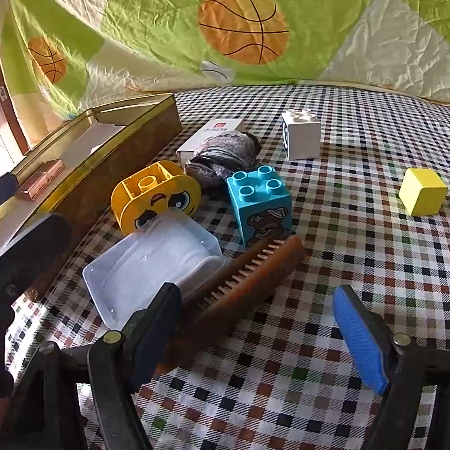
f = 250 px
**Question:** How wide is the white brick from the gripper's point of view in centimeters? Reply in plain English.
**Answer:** 3.5 centimeters

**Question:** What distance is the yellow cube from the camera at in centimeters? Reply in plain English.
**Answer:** About 14.8 centimeters from the camera.

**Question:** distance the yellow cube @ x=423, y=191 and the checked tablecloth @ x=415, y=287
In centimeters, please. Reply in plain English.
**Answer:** Best guess: 7.0 centimeters.

